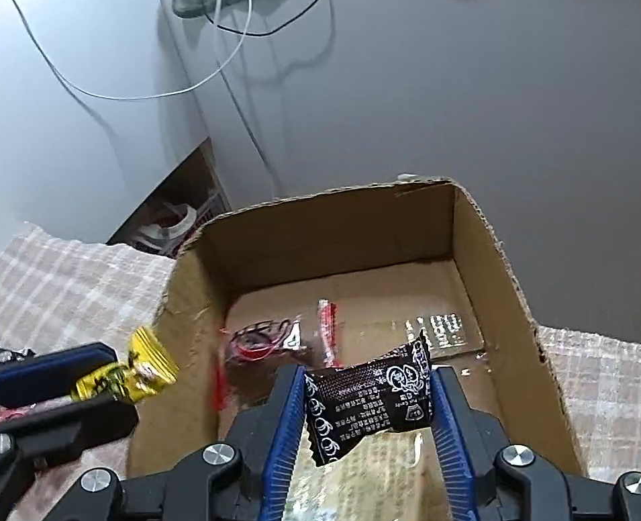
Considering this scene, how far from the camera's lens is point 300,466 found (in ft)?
0.512

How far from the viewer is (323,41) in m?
0.538

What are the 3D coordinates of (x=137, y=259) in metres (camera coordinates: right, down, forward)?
(-0.163, -0.002, 0.344)

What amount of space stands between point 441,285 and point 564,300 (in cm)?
56.3

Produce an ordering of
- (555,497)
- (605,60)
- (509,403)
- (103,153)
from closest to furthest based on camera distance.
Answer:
(555,497), (509,403), (605,60), (103,153)

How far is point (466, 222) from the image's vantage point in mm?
220

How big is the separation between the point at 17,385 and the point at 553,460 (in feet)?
0.684

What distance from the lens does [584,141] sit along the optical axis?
45.7cm

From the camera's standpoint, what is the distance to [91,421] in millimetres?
116

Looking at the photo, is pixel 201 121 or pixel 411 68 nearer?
pixel 411 68

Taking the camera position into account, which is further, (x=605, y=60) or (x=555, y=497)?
(x=605, y=60)

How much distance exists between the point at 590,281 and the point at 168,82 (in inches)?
32.41

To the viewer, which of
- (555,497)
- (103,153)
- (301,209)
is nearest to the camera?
(555,497)

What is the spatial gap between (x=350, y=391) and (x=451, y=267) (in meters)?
0.164

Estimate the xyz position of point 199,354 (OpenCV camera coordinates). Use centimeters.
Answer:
(-7.0, 5.3, 22.6)

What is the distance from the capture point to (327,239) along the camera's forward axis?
0.842 ft

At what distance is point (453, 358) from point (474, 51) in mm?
419

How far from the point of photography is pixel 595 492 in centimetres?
6.1

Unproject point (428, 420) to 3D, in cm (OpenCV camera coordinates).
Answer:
(3.0, 4.5, 10.8)

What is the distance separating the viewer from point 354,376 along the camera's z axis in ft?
0.374

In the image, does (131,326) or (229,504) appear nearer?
(229,504)

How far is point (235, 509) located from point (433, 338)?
17.5 cm

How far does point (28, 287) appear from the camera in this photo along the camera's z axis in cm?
36.2
